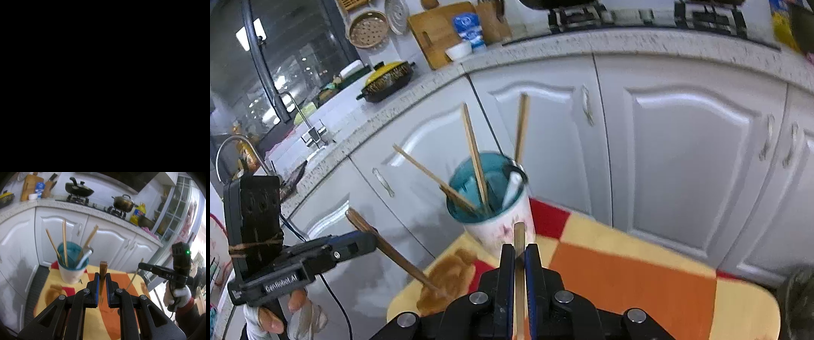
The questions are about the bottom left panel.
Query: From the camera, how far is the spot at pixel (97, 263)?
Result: 0.833 metres
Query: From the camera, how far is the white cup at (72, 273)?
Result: 0.249 metres
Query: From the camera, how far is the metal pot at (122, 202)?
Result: 0.651 metres
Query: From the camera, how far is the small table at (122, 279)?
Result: 0.451 metres
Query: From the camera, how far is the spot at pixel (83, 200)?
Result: 0.662 metres
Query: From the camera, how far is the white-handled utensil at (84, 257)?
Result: 0.296 metres
